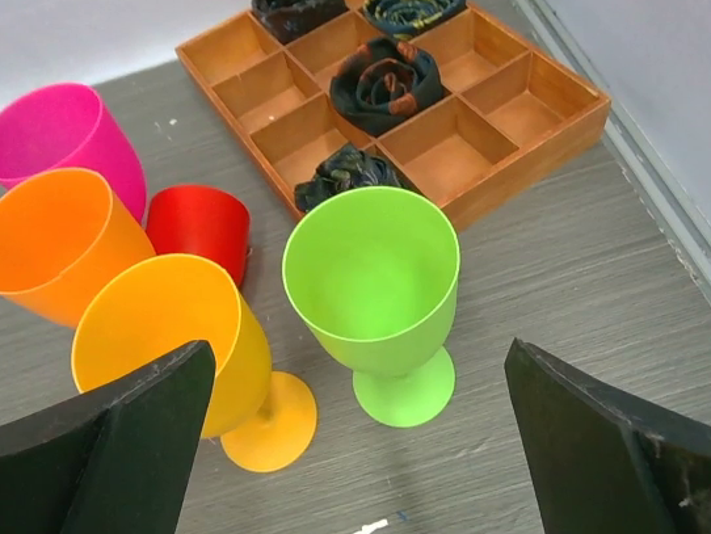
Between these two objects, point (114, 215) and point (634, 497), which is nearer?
point (634, 497)

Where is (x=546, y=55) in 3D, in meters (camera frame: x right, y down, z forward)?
(0.167, -0.184, 0.452)

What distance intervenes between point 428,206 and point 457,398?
168 mm

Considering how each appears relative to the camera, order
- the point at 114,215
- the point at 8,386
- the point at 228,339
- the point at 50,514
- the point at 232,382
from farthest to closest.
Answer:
the point at 8,386
the point at 228,339
the point at 114,215
the point at 232,382
the point at 50,514

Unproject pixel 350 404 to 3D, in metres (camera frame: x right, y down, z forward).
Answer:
(-0.003, 0.100, 0.370)

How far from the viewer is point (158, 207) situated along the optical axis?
398 mm

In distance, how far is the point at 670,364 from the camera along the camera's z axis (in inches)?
13.59

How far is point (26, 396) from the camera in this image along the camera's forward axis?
1.382 ft

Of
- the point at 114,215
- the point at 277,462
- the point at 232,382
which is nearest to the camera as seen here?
the point at 232,382

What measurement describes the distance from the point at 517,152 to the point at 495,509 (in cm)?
25.9

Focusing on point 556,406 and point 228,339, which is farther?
point 228,339

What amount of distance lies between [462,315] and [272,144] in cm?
23.7

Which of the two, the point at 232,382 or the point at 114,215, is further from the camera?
the point at 114,215

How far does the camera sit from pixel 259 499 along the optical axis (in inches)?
13.66

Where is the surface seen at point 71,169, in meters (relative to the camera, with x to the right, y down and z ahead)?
(-0.165, -0.056, 0.303)

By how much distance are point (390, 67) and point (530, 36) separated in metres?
0.183

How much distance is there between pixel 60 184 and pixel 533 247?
0.335 m

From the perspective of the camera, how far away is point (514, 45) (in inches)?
18.66

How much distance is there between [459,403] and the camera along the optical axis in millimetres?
357

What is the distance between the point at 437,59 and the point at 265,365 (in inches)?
14.96

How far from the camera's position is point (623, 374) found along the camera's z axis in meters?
0.348

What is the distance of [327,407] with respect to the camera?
14.66 inches

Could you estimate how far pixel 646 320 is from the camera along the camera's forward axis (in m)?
0.364
